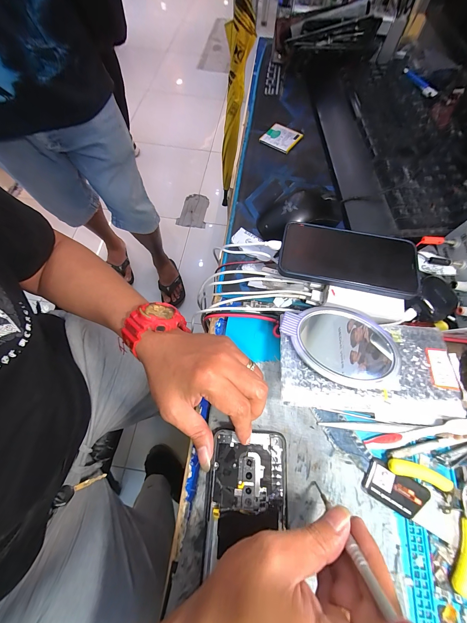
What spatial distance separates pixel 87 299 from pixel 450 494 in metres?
0.442

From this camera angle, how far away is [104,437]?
54.1 centimetres

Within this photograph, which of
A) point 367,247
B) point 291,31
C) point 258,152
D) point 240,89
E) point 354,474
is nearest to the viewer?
point 354,474

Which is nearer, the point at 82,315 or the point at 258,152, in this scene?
the point at 82,315

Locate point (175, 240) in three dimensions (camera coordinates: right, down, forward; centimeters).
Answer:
(-34.1, -42.2, 143.6)

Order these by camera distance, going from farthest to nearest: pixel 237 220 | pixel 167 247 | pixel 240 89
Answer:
pixel 167 247 → pixel 240 89 → pixel 237 220

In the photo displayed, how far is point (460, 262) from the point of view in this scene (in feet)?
0.990

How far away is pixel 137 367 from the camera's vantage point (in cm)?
48.3

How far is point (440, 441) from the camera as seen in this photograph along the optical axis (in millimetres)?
245

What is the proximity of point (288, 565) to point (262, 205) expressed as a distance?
0.407 m

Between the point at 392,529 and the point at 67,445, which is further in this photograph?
the point at 67,445

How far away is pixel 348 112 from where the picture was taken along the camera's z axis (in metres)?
0.464

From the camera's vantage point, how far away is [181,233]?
1433 millimetres

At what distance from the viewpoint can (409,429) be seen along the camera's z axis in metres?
0.243

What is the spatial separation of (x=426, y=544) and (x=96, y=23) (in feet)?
3.394

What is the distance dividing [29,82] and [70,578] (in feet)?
2.851

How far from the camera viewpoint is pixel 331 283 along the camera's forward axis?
0.283 metres

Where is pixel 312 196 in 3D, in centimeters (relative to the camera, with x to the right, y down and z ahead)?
(11.3, -16.6, 34.9)

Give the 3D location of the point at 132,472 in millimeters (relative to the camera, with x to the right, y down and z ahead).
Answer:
(-382, 607, 915)

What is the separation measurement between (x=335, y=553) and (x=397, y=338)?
0.200 m

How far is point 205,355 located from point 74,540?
1.419 ft

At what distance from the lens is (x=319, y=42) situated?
494 mm

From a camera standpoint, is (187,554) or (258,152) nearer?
(187,554)
